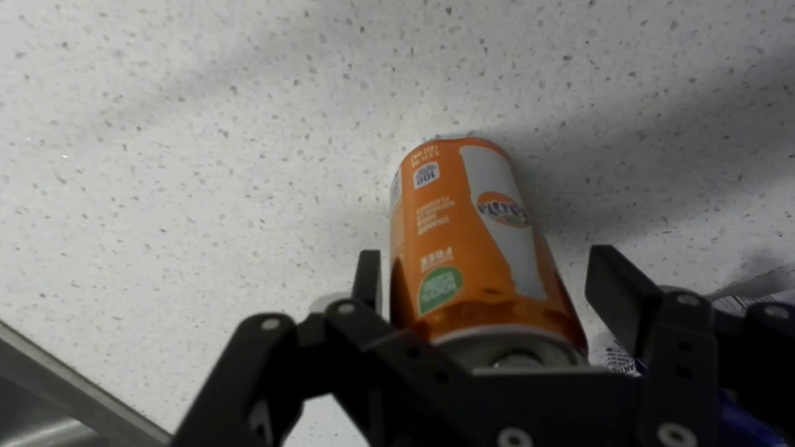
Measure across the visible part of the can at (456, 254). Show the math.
Actual size ≈ 5.3 cm
Endpoints: (390, 257), (549, 250)
Size in the image = √((549 − 390)² + (257 − 250)²) = 159 px
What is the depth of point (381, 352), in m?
0.09
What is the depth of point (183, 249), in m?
0.23
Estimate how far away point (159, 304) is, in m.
0.25
